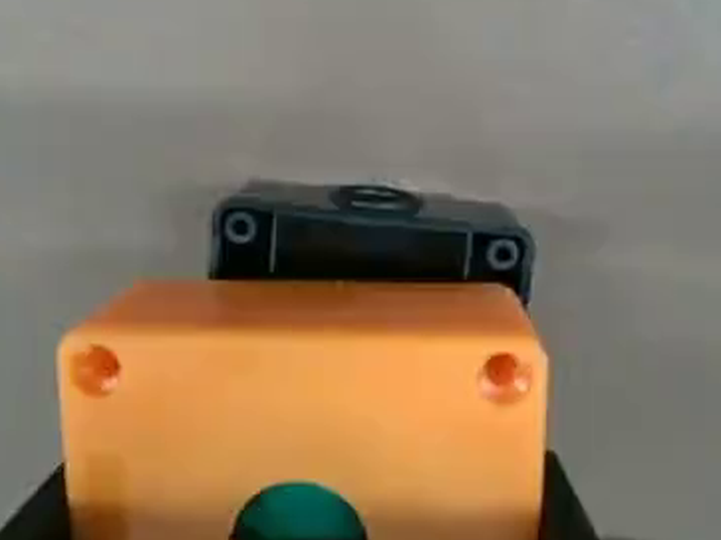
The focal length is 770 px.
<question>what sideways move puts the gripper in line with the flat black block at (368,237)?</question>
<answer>right by 10 millimetres</answer>
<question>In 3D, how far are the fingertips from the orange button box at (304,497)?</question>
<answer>35 millimetres</answer>
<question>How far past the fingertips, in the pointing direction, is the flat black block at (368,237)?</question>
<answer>14 millimetres</answer>
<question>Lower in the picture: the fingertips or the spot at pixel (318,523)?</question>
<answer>the spot at pixel (318,523)</answer>
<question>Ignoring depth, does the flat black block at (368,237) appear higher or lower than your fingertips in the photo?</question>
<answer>higher</answer>
